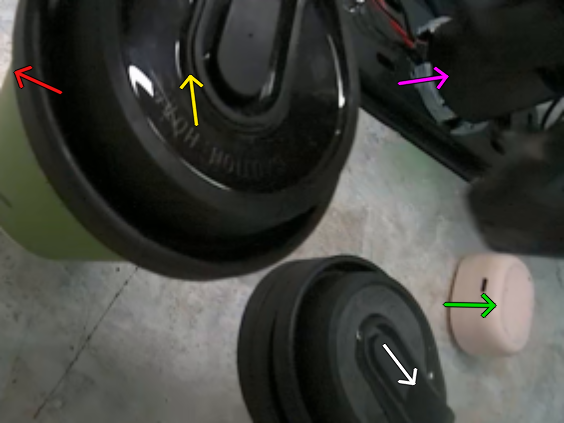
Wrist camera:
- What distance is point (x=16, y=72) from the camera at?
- 98 millimetres
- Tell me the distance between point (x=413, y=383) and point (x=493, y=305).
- 113 millimetres
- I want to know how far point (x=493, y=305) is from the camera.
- 351 millimetres
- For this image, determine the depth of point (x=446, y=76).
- 357 millimetres
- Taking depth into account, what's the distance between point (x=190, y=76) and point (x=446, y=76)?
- 277 millimetres
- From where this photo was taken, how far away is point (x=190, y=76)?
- 106 millimetres
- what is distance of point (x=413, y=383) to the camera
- 257 millimetres
